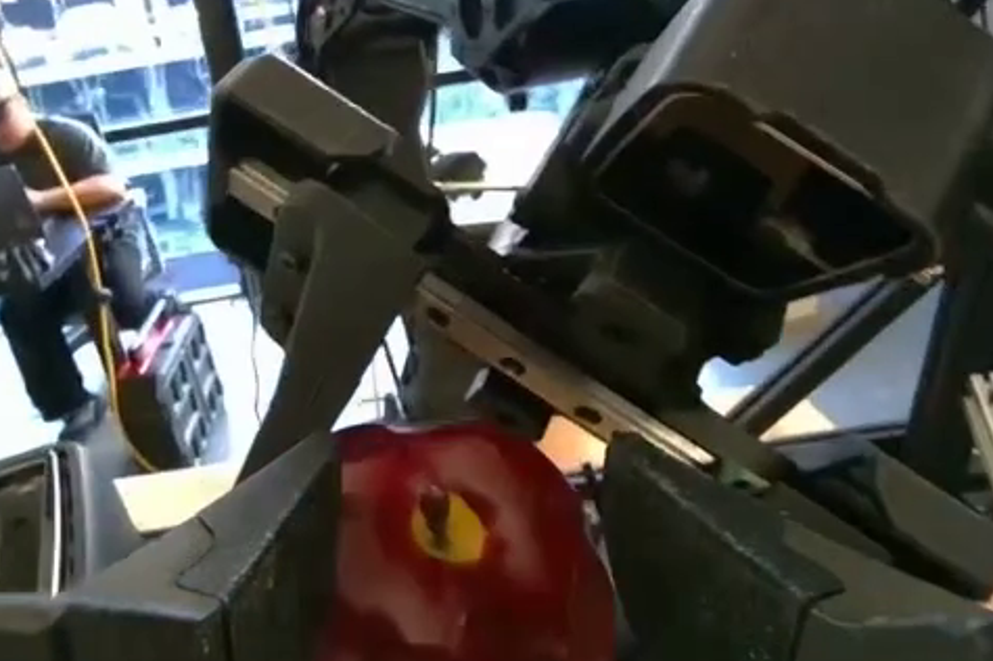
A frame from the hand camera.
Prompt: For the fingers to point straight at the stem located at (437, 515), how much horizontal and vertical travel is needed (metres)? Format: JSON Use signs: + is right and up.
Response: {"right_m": -0.004, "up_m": -0.007}

